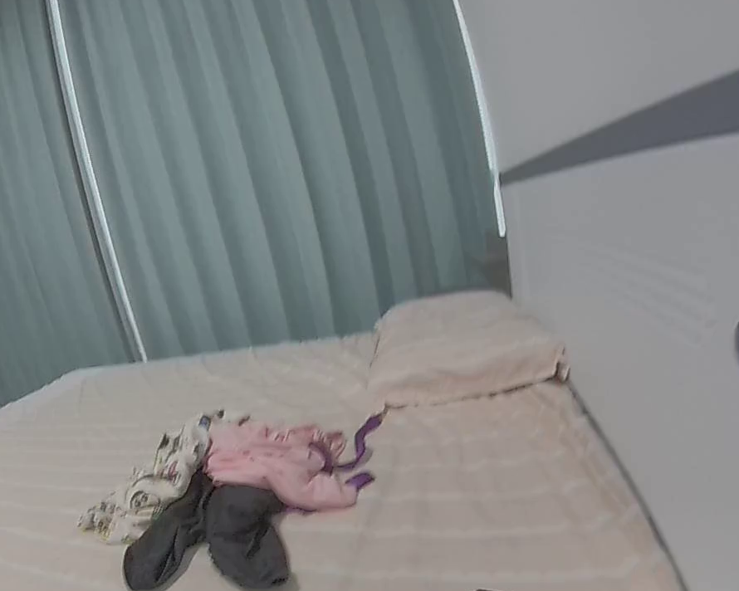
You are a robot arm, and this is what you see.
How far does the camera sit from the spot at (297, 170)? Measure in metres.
1.79 m, roughly.
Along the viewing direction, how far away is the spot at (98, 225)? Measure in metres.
I'd say 1.94 m.
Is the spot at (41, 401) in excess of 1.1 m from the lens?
Yes.
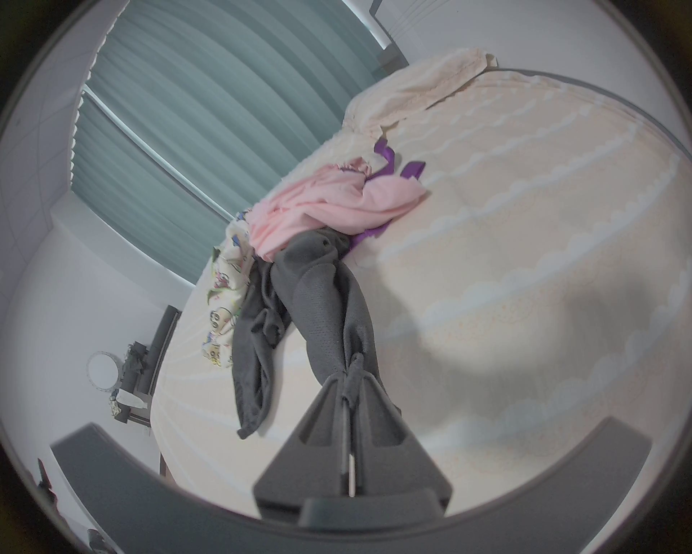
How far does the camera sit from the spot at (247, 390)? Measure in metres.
0.19 m, roughly.
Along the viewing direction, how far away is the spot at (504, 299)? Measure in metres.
I'd say 0.10 m.
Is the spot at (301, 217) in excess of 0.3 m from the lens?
No.
